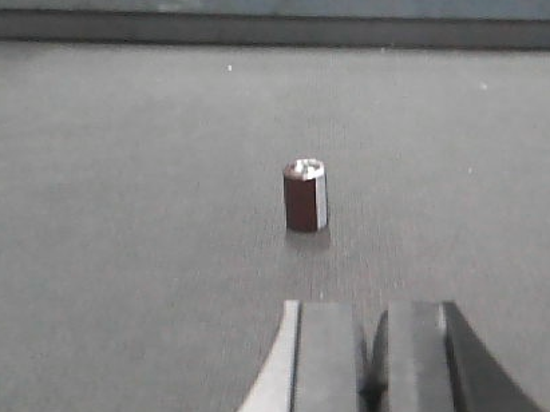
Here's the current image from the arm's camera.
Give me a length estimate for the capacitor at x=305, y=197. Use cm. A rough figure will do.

5 centimeters

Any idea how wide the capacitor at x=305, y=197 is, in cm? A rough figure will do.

3 centimeters

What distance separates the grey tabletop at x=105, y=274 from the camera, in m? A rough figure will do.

0.43 meters

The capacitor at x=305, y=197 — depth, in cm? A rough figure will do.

46 centimeters

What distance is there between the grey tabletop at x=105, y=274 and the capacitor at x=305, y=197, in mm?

138 millimeters

